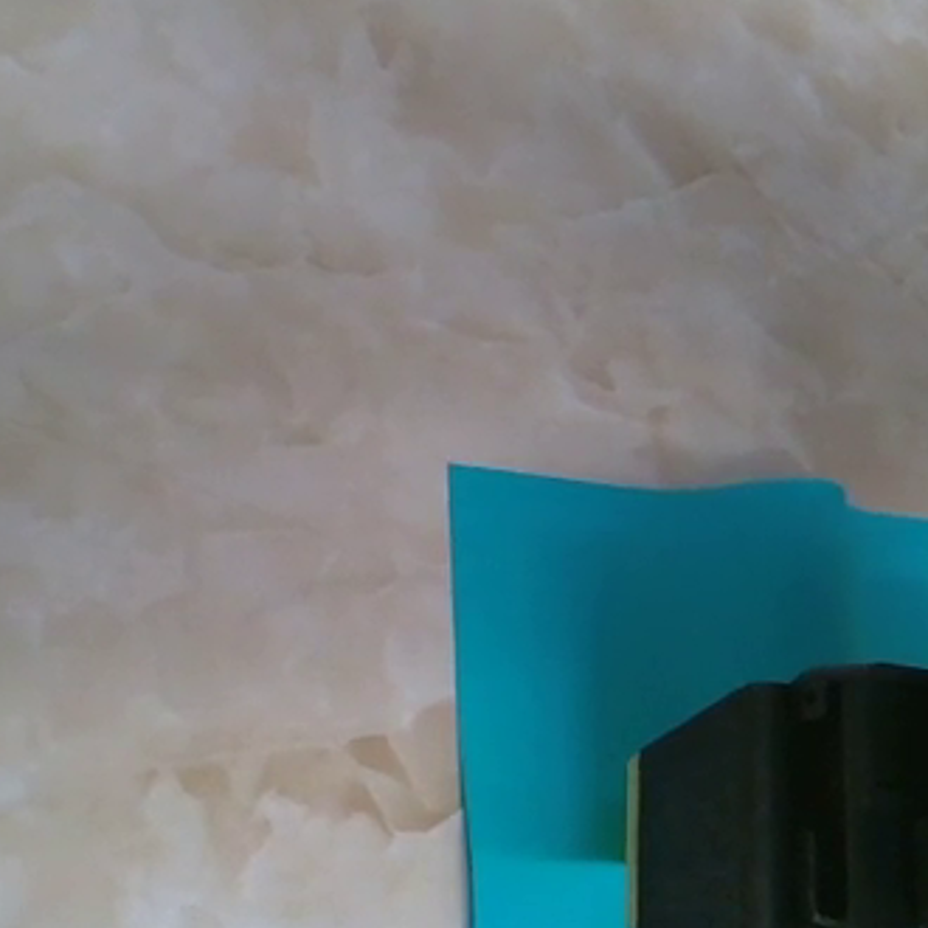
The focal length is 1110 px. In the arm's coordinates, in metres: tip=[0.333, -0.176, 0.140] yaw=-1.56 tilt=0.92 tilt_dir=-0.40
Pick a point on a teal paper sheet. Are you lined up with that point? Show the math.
Teal paper sheet: pixel (614, 608)
Spot straight below the gripper: (67, 871)
Error right in the image: about 0.124 m
Error up in the image: about 0.062 m
Image right, in the arm's axes = (cos(yaw), sin(yaw)) = (cos(-1.56), sin(-1.56)) = (0.011, -1.000)
Image up, in the arm's axes = (-sin(yaw), cos(yaw)) = (1.000, 0.011)
Move = error right * image right + error up * image up = 0.124 * (0.011, -1.000) + 0.062 * (1.000, 0.011) = (0.063, -0.123) m
New position = tip + move = (0.333, -0.176) + (0.063, -0.123) = (0.396, -0.299) m
Length of the move = sqrt(0.063^2 + (-0.123)^2) = 0.138 m
Lined up (within 0.02 m)? 0.138 >= 0.02, so no
